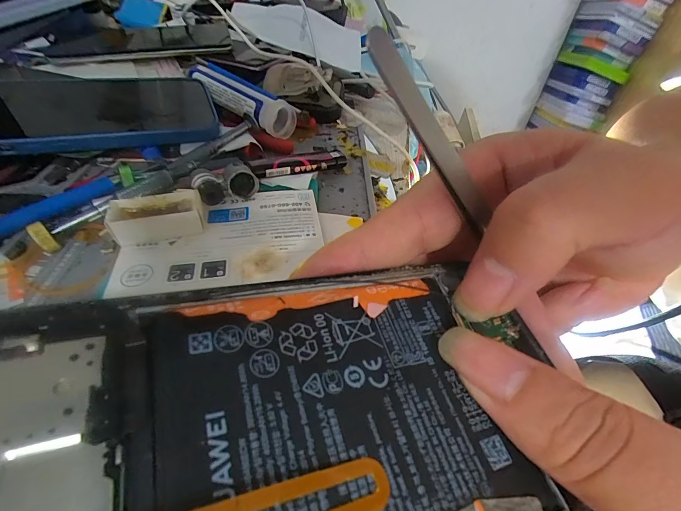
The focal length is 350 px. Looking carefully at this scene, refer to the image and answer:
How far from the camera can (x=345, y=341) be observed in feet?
0.29

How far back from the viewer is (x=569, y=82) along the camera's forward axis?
788 mm

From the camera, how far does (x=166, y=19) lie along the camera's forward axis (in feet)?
1.38

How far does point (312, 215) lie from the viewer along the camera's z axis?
223 mm

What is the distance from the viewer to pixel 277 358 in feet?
0.27

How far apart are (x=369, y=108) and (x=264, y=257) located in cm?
27.5

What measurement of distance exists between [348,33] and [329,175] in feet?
1.00

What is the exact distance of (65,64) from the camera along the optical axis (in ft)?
1.03

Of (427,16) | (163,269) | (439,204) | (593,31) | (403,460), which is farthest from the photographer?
(427,16)

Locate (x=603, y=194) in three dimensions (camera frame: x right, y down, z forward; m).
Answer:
(0.067, -0.016, 0.089)

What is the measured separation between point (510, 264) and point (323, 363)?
0.187 ft

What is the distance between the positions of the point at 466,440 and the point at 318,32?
0.49 metres

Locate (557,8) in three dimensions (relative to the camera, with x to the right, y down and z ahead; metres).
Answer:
(0.499, -0.567, 0.797)

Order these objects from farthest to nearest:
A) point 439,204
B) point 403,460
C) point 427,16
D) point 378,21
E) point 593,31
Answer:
point 427,16
point 593,31
point 378,21
point 439,204
point 403,460

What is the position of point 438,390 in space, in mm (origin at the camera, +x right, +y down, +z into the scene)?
(25, 34, 87)

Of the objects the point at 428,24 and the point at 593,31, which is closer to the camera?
the point at 593,31

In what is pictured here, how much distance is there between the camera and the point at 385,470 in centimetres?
7.2

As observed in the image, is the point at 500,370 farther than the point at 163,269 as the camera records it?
No

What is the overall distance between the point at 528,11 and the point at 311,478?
3.508 feet

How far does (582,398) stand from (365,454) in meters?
0.05

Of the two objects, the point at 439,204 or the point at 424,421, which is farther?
the point at 439,204

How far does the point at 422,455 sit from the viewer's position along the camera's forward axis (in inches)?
3.00

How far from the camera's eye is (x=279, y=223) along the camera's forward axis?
21.6 cm
